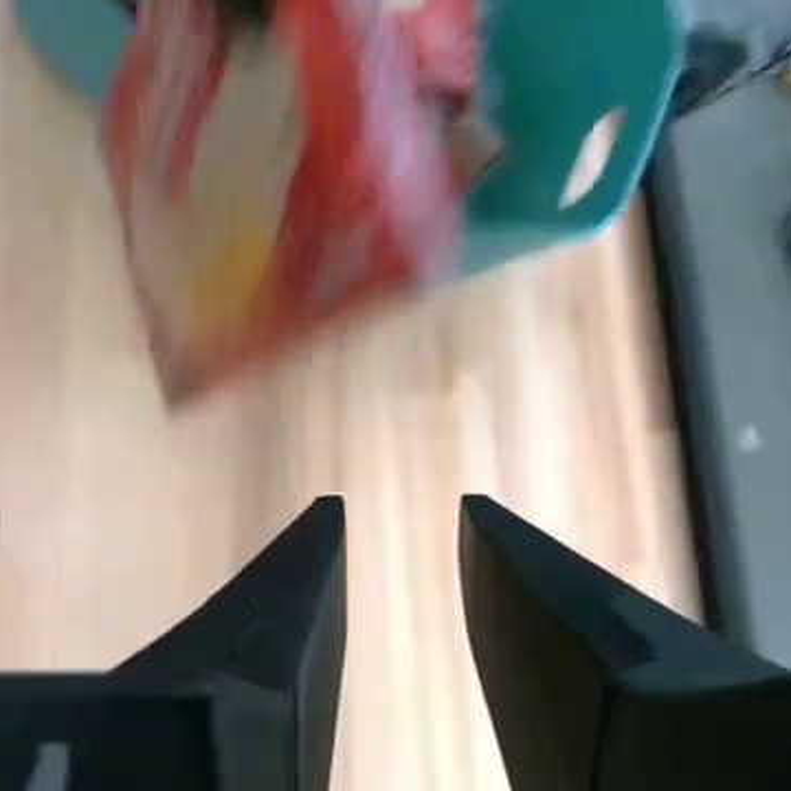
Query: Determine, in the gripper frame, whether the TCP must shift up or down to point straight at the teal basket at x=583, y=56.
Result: You'd move up.
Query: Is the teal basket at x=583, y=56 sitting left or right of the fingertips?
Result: Confirmed: right.
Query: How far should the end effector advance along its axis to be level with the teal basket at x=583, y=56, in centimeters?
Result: Looks like 29.2 centimeters.
